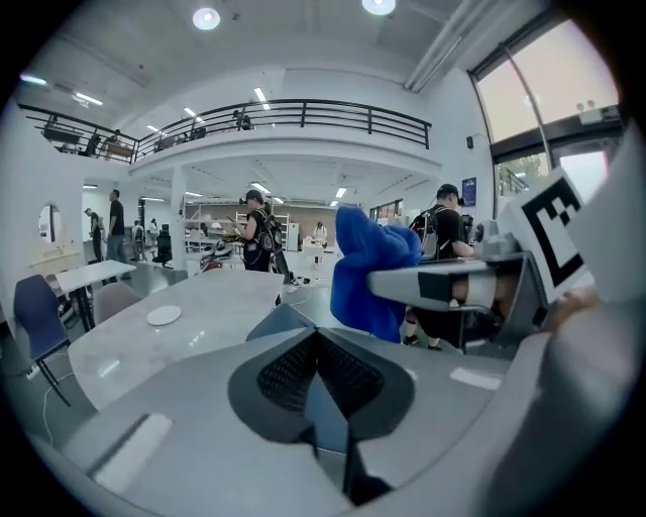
Q: Of the surface at (232, 282) and the surface at (354, 134), which has the smaller depth?
A: the surface at (232, 282)
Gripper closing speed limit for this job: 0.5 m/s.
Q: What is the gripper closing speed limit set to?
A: 0.5 m/s
Q: Find the distance between the surface at (219, 143) and the camera.
A: roughly 2.11 metres
Q: Find how much deeper the surface at (290, 322) is than the point at (368, 274) in this image.
A: roughly 0.42 metres
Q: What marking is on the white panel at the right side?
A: A black-and-white square marker pattern
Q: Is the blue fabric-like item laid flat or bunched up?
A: It is bunched up.
Q: Estimate how far from the lens the surface at (231, 146) is.
A: roughly 2.17 metres
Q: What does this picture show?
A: A wide fisheye view of a bright indoor workspace with tables, chairs, several people and an upper balcony, with gripper parts and a bunched blue item in the foreground.
